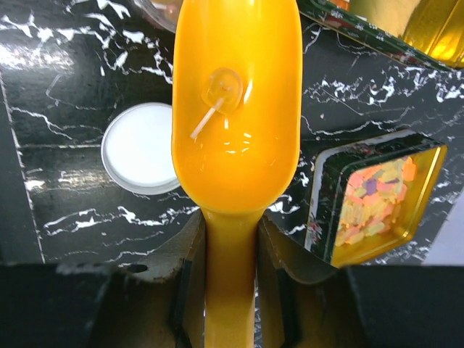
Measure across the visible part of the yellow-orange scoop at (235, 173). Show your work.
Real span ≈ 4.9 cm
Edge pixels: (176, 171), (293, 175)
Span in the image = √((293 − 176)² + (175 − 171)²) = 117 px
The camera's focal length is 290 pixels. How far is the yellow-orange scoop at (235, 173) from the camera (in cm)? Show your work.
Distance from the camera = focal length × real span / span in the image = 290 × 4.9 / 117 = 12.1 cm
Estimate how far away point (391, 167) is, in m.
0.396
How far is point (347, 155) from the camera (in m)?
0.331
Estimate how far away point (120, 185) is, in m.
0.250
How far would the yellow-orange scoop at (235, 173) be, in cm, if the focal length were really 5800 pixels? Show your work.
Distance from the camera = focal length × real span / span in the image = 5800 × 4.9 / 117 = 242.9 cm
